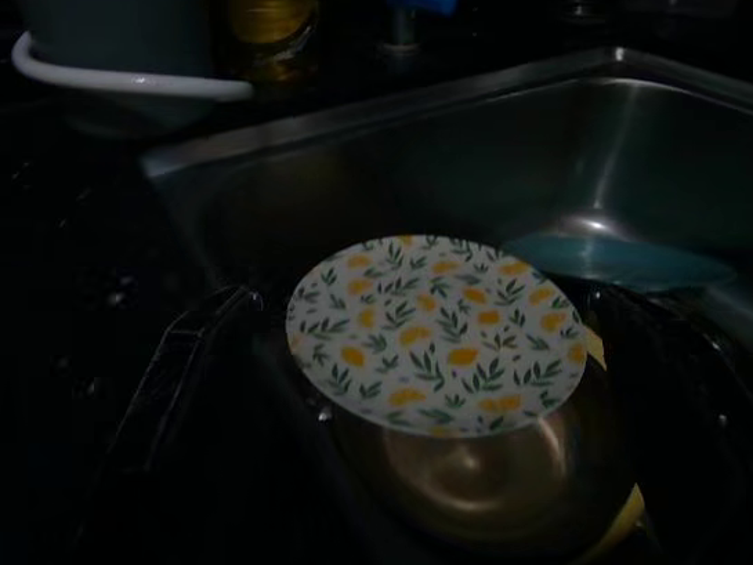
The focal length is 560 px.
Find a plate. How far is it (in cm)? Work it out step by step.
Location: (434, 334)
Edge pixels: (288, 335), (583, 335)
Size in pixels = 583 - 288 = 295 px
Physical size: about 18.7 cm
Depth = focal length * physical size / size in pixels = 560 * 18.7 / 295 = 35.5 cm
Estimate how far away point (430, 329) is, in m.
0.360
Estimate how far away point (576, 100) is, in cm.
58.5
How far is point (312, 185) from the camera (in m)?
0.451
